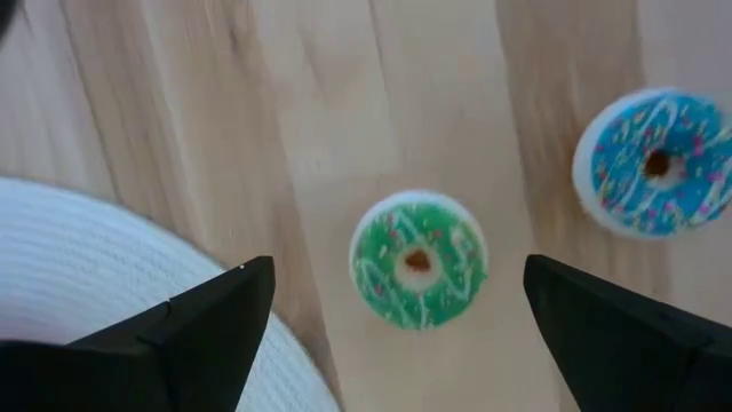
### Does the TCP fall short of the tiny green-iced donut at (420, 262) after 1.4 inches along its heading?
No.

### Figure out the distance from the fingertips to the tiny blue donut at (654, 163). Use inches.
3.5 inches.

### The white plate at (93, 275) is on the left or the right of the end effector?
Left.

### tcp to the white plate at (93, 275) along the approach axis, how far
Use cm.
4.2 centimeters.

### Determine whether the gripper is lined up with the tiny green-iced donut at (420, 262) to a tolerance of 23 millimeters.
Yes.

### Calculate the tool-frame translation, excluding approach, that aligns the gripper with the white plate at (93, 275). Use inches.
Left 5.1 inches; down 1.0 inches.

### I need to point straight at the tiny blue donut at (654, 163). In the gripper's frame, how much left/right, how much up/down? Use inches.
Right 3.2 inches; up 1.2 inches.

